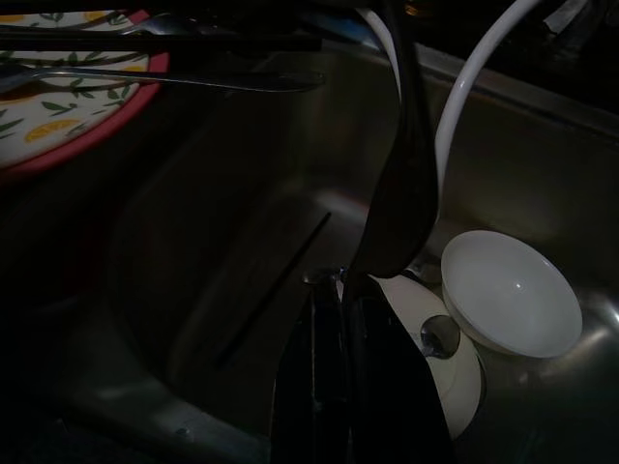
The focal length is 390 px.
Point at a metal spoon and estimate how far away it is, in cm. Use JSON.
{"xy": [439, 331], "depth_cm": 35.7}
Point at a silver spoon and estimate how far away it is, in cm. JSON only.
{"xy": [15, 76], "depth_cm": 17.0}
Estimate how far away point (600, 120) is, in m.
0.330
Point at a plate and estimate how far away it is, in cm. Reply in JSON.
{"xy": [54, 118], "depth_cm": 16.2}
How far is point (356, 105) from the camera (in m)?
0.370
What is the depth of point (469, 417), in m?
0.325
